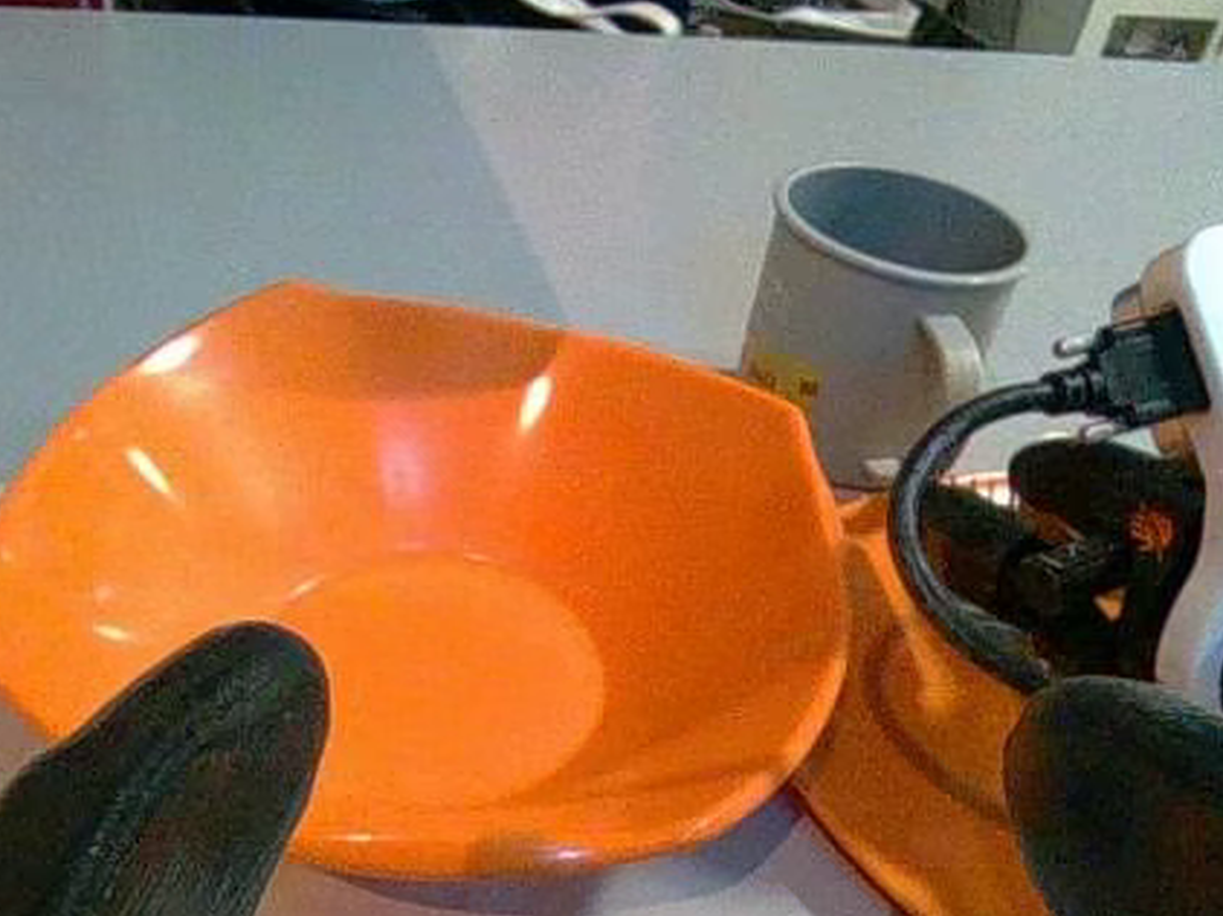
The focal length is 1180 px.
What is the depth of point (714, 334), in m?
0.443
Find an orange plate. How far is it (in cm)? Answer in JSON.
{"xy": [546, 543], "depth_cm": 32.2}
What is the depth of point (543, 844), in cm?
19.8
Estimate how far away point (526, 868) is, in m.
0.196
